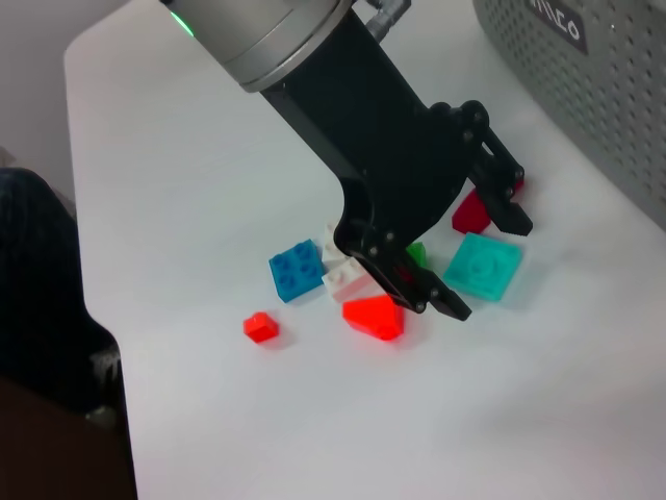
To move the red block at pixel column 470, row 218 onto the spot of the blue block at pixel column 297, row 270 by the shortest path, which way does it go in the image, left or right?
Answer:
left
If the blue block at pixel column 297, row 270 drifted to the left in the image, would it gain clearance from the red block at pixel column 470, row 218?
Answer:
yes
